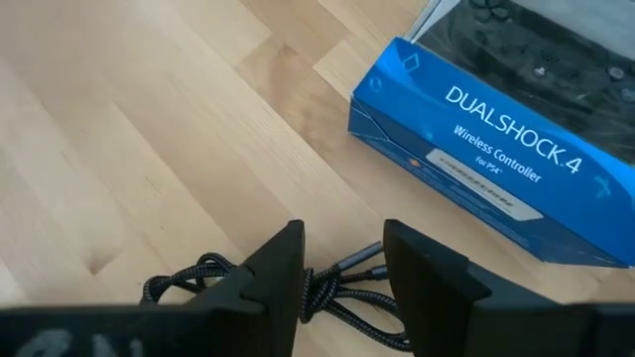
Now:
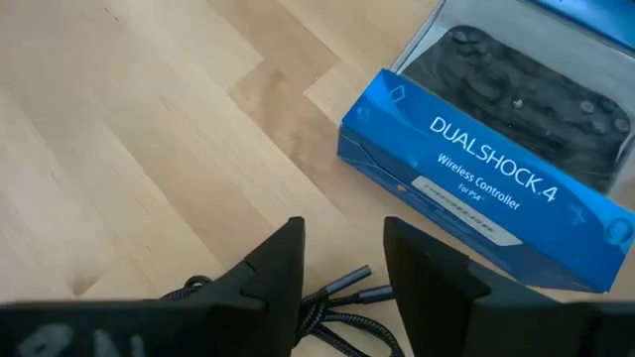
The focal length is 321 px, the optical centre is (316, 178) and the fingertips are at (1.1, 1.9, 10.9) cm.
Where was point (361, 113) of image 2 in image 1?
[373, 84]
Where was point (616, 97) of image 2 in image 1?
out of view
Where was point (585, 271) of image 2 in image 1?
[610, 245]
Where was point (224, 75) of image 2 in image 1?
[231, 51]
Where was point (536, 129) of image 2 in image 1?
[560, 98]
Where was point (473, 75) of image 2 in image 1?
[493, 42]
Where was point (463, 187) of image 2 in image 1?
[481, 160]
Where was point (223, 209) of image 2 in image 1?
[234, 187]
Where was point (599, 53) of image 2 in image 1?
out of view
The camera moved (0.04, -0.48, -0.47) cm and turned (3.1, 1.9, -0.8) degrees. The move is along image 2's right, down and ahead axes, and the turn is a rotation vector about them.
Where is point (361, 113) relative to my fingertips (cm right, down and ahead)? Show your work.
Match in image 1: (373, 84)
Lens distortion: small
Without the rotation = (373, 84) rotated by (-3.1, -1.9, 0.8) degrees = (363, 104)
Shift in y = 104 - 113 = -9 px, too small to triangulate
Depth by eye ≈ 19.9 cm
Right of the camera = (x - centre x) * depth / focal length = (361 - 316) * 19.9 / 321 = 2.8 cm
Down from the camera = (y - centre y) * depth / focal length = (113 - 178) * 19.9 / 321 = -4.0 cm
Offset = (right, down, depth) - fingertips = (2.8, -4.0, 19.9) - (1.1, 1.9, 10.9) = (1.7, -5.9, 9.0) cm
Is that point where the fingertips would close? no
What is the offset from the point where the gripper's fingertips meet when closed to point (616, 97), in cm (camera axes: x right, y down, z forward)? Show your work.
Match in image 1: out of view, so can't triangulate
Depth by eye ≈ 21.7 cm
Right of the camera ≈ 20.5 cm
Down from the camera ≈ -5.6 cm
Offset = (right, down, depth) - fingertips = (20.5, -5.6, 21.7) - (1.1, 1.9, 10.9) = (19.4, -7.5, 10.8) cm
Is that point where the fingertips would close? no
